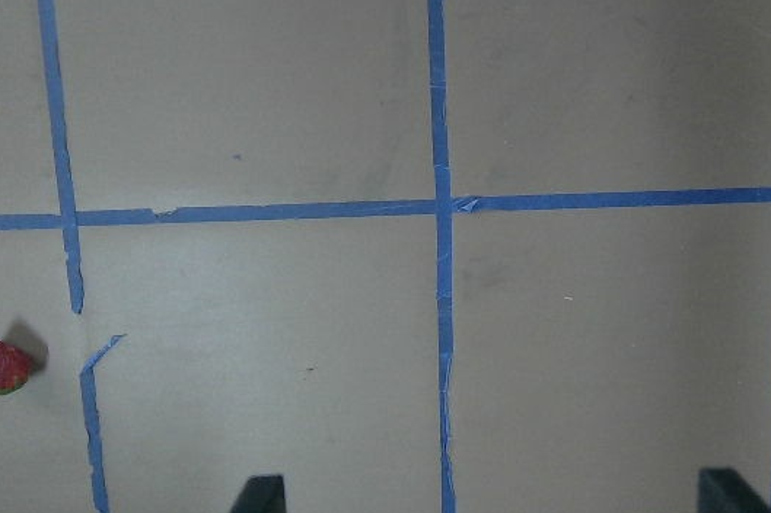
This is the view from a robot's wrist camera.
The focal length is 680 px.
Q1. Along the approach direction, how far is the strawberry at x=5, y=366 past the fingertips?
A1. Around 25.9 centimeters forward.

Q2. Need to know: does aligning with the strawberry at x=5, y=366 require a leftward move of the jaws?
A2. yes

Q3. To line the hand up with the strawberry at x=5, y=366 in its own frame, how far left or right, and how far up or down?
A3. Move the gripper 28.7 centimeters left and 4.7 centimeters down.

